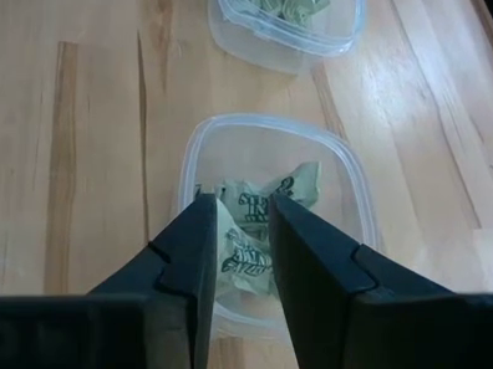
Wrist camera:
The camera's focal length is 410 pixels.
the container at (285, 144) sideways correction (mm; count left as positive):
-21
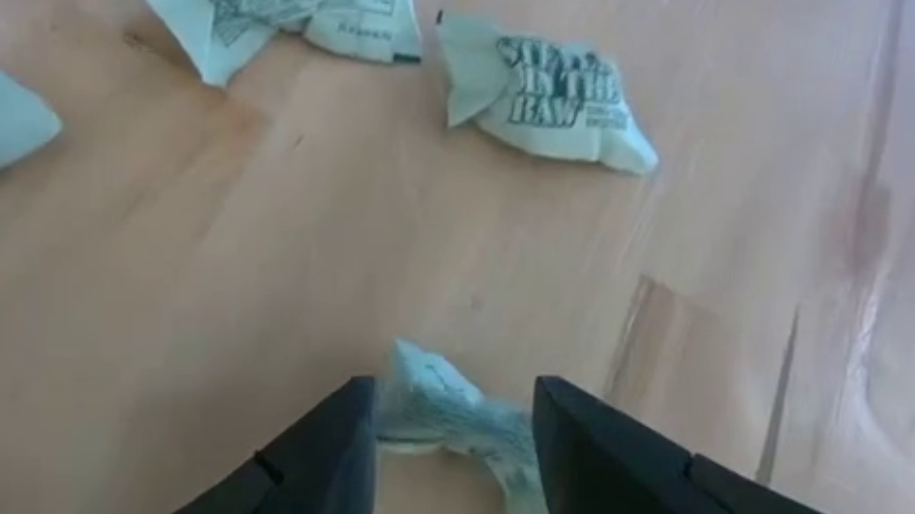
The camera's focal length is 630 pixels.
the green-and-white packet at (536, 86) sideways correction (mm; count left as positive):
-16
